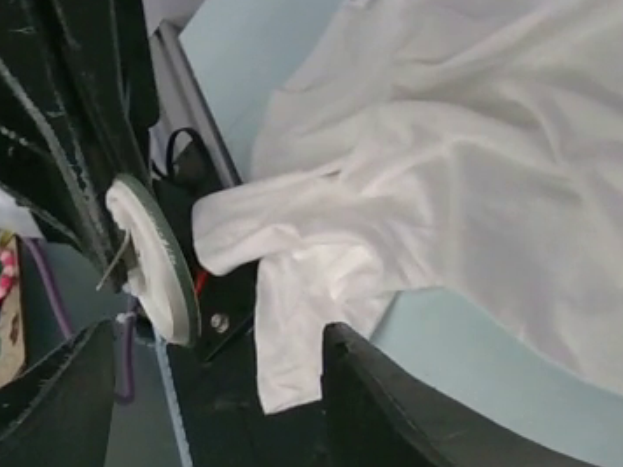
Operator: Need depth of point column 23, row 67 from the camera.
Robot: 17.2 cm
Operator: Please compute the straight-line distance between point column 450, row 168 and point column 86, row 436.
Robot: 30.5 cm
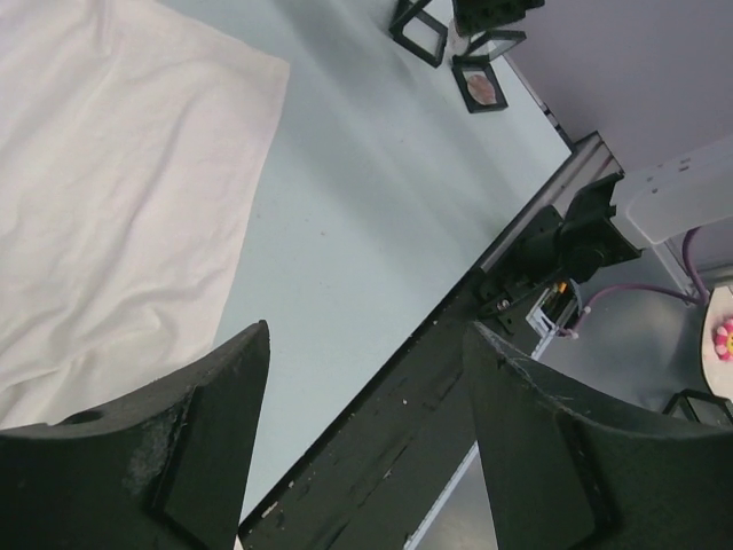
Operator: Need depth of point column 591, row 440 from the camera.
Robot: 6.4 cm
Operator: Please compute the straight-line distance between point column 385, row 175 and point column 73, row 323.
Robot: 32.2 cm
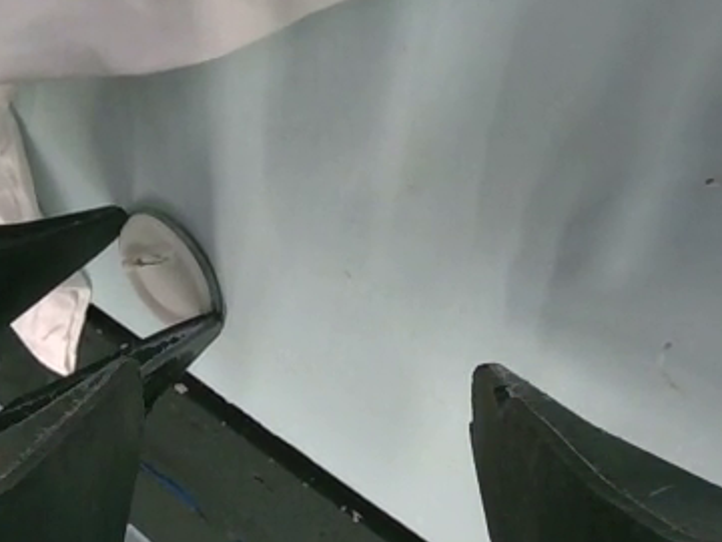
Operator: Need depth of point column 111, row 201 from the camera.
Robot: 24.3 cm
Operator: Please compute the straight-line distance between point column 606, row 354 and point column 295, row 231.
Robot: 7.9 cm
